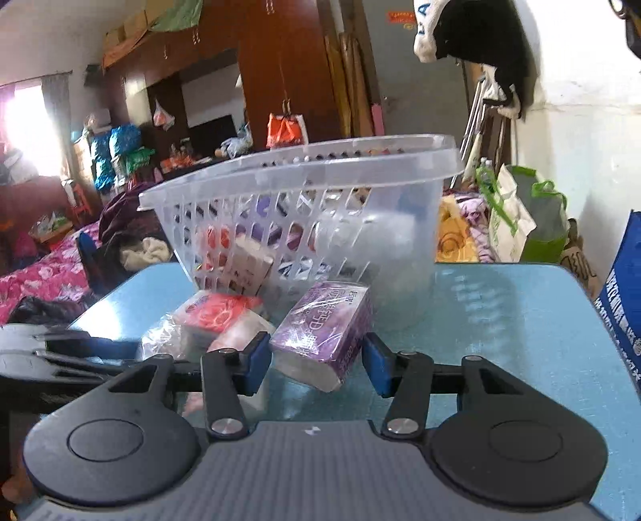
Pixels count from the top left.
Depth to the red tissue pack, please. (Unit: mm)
232 mm
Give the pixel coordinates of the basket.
column 304, row 224
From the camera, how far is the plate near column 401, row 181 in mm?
no plate in this image
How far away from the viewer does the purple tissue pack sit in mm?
130 mm
